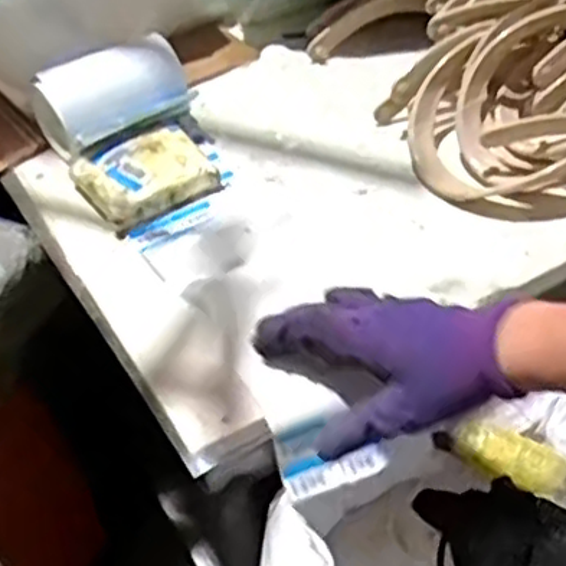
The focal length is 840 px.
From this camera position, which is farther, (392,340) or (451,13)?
(451,13)

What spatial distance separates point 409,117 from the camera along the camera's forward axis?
73.1 centimetres

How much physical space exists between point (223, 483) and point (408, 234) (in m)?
0.241

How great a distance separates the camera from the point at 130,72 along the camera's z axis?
71.0 cm

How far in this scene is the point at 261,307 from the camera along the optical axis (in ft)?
1.955

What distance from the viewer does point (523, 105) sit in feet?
2.423

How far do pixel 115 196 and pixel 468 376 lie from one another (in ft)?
1.076

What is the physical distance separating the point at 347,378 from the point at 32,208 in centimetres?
32.4

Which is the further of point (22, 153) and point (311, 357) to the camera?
point (22, 153)

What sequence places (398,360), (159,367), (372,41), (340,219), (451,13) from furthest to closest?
(372,41), (451,13), (340,219), (159,367), (398,360)

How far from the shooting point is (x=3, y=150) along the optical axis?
764 millimetres

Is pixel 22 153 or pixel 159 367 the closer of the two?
pixel 159 367

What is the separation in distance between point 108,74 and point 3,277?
0.183m

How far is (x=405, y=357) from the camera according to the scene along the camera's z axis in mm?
498

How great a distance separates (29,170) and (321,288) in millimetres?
297

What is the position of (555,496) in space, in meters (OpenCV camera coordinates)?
(0.223, 0.174, 0.657)

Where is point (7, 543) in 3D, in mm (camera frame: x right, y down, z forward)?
(-271, 259, 835)

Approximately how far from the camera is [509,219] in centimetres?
68.3

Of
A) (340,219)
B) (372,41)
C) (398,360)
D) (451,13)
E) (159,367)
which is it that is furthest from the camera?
(372,41)

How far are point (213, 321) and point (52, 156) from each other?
258mm

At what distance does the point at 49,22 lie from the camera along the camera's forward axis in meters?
0.781

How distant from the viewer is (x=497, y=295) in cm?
60.7

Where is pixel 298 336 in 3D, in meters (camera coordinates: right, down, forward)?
(0.011, 0.034, 0.533)
